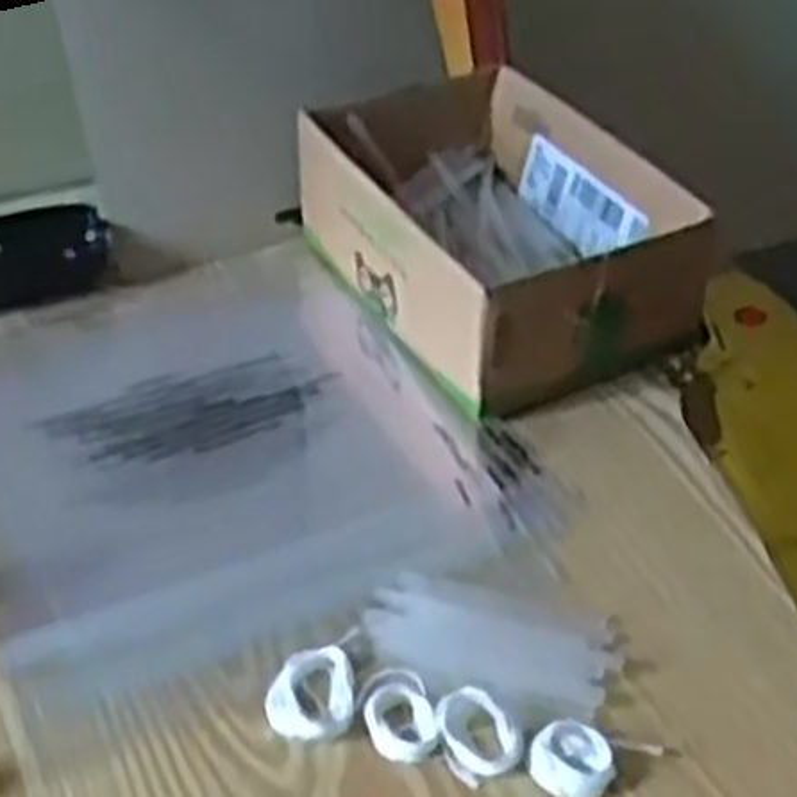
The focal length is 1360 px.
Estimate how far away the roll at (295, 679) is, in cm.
46.5
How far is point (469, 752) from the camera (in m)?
0.443
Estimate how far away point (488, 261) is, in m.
0.621
